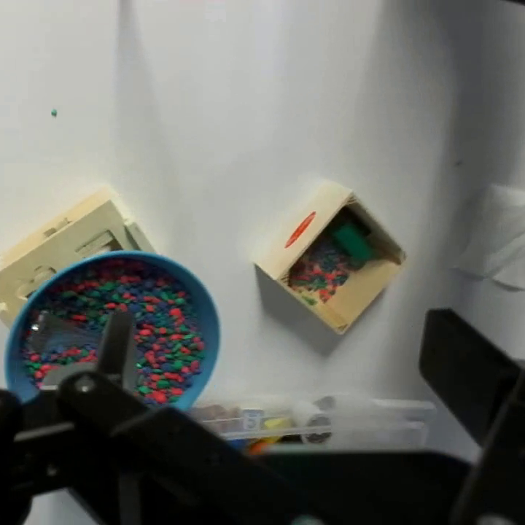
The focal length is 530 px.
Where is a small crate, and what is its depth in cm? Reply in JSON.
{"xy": [333, 210], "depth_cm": 60.6}
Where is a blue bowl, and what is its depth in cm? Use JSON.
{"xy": [177, 272], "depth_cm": 43.5}
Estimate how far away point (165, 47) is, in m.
0.543
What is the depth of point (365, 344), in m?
0.769
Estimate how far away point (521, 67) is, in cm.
67.0
